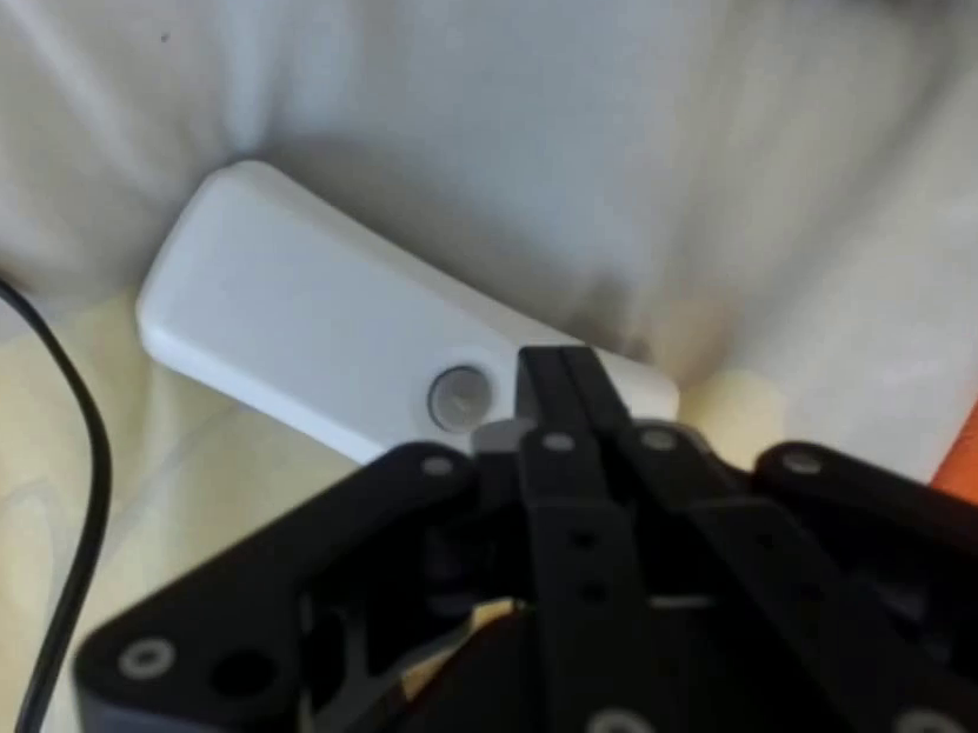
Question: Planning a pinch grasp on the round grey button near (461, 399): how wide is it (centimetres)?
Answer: 1.4 cm

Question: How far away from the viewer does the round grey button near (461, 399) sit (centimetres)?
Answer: 18.5 cm

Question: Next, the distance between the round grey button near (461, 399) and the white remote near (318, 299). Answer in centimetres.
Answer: 3.8 cm

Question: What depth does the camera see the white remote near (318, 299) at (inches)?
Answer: 7.0 in

